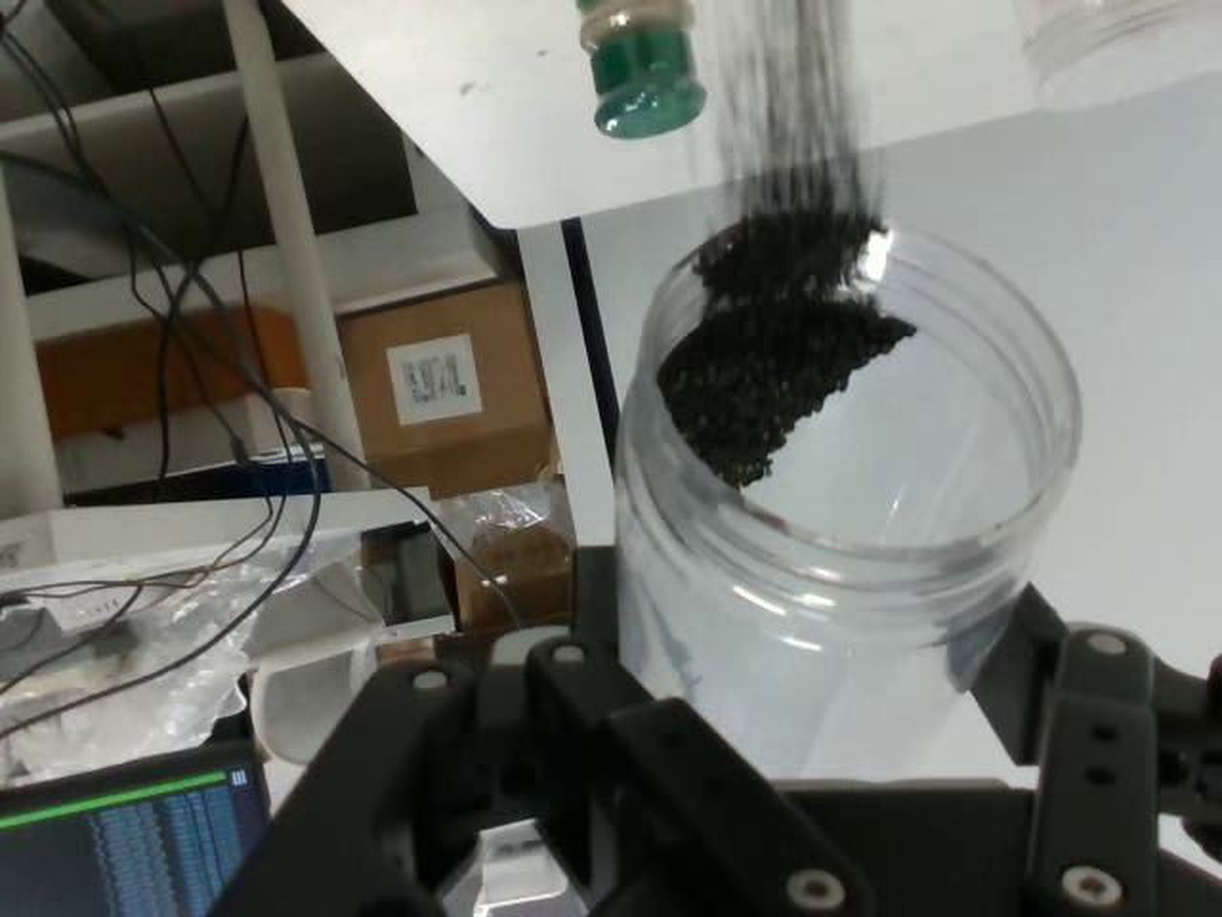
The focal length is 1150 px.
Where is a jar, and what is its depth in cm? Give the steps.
Position in the image: (652, 94)
Opposite edges: (593, 72), (691, 56)
Size in pixels = sqrt((691 - 593)**2 + (72 - 56)**2) = 99 px
Physical size ~ 3.1 cm
Distance = focal length * physical size / size in pixels = 1150 * 3.1 / 99 = 36.0 cm
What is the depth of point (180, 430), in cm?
119.4
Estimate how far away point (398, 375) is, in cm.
130.5
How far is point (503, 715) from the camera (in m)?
0.139
